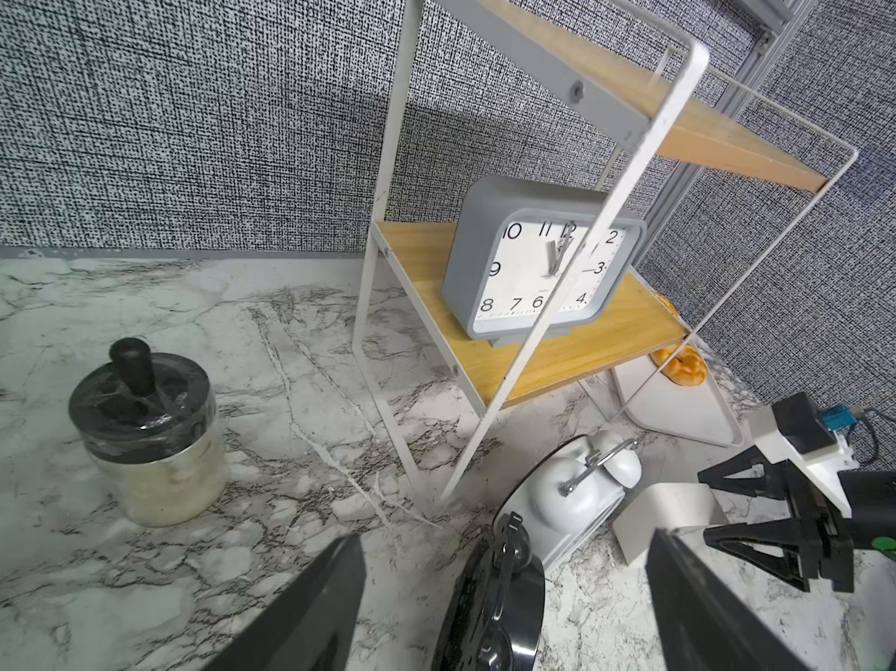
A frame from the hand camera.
[request] If someone blew on the black-lidded jar from the side facing the middle of the photo, which way would it drift in the image, left or right? Return JSON.
[reply] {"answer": "left"}
[request] Suppose a light puff of air blows the black-lidded jar slightly toward the camera's right. Do the black-lidded jar and the grey clock end up closer together or further apart? Return JSON.
[reply] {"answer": "closer together"}
[request] Measuring in pixels up from the bottom edge of the photo, is the grey clock at a lesser height than the black-lidded jar? Return JSON.
[reply] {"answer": "no"}
